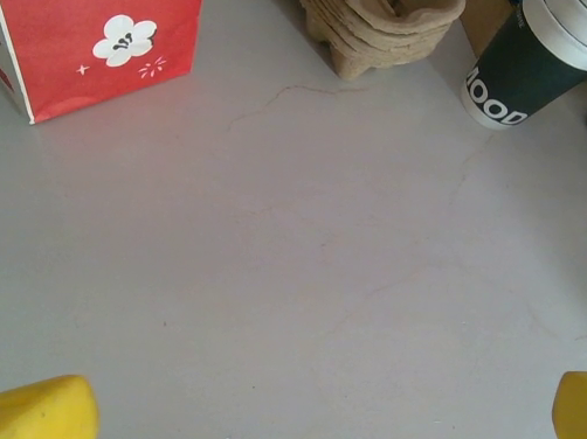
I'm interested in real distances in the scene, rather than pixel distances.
What's the distance between point column 350, row 304 and point column 345, row 40? Roughly is fine. Write numbers in words. Eighteen centimetres.
Is point column 329, row 432 more in the foreground than point column 257, row 22? Yes.
From where this photo was taken, how far away is point column 345, row 40? Roughly is fine. Write numbers in words. Thirty-two centimetres.
Say the depth of point column 282, row 77. Roughly is fine. Write numbers in words. Thirty-five centimetres.
Which of the two, point column 195, row 388 or point column 350, row 304, is further from the camera? Point column 350, row 304.
